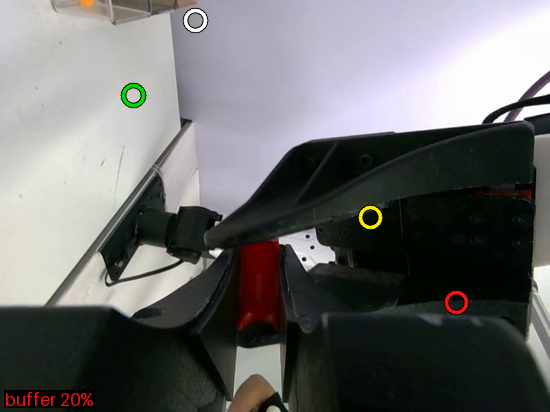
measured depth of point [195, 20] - 60.5 centimetres.
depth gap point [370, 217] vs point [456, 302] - 3.4 centimetres.
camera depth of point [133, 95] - 49.9 centimetres.
